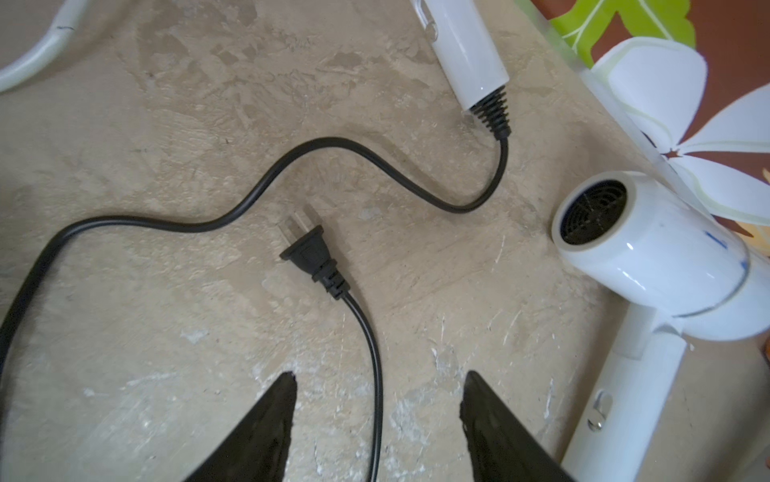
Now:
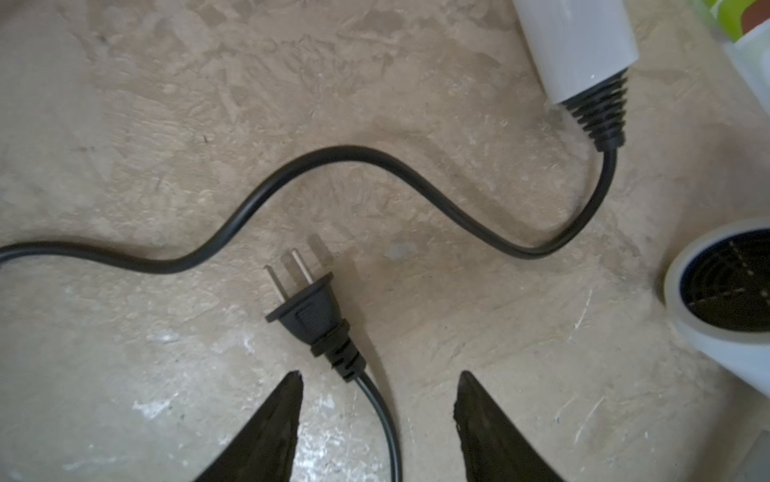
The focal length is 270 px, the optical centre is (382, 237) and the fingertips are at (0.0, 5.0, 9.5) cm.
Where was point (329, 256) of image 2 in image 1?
[319, 219]
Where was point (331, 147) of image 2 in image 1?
[317, 139]
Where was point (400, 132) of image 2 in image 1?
[363, 133]
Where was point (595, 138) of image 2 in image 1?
[493, 132]
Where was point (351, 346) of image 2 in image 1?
[339, 275]
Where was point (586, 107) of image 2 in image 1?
[485, 112]
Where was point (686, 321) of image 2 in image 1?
[563, 248]
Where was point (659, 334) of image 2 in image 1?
[554, 264]
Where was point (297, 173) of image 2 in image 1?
[295, 158]
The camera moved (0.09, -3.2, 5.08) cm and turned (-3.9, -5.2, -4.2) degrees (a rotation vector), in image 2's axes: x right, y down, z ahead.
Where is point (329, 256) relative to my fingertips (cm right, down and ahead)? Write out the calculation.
In image 1: (319, 219)
Lens distortion: small
Corrected for the turn = (319, 219) rotated by (3.9, 5.2, 4.2) degrees = (346, 197)
Shift in y = 197 - 256 = -59 px
Pixels from centre = 197 - 237 = -40 px
Depth = (focal length * move down - pixels from centre * move ahead) / shift = (270 * (-3.2) - (-40) * 5.08) / (-59) = (-864 - (-203.2)) / (-59) = -660.8 / (-59) = 11.2 cm
Right of the camera = (x - centre x) * depth / focal length = (329 - 382) * 11.2 / 270 = -2.2 cm
Down from the camera = (y - centre y) * depth / focal length = (256 - 237) * 11.2 / 270 = 0.8 cm
From the fingertips = (right, down, depth) - fingertips = (-2.2, 0.8, 11.2) - (0.0, 5.0, 9.5) = (-2.2, -4.2, 1.7) cm
Between the fingers? no
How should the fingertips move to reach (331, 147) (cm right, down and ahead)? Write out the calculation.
In image 1: (317, 139)
Lens distortion: small, but non-square pixels can throw off triangulation
Estimated depth: about 11.3 cm
Right of the camera: about -2.1 cm
Down from the camera: about -3.5 cm
From the fingertips = (right, down, depth) - fingertips = (-2.1, -3.5, 11.3) - (0.0, 5.0, 9.5) = (-2.1, -8.5, 1.8) cm
Between the fingers? no
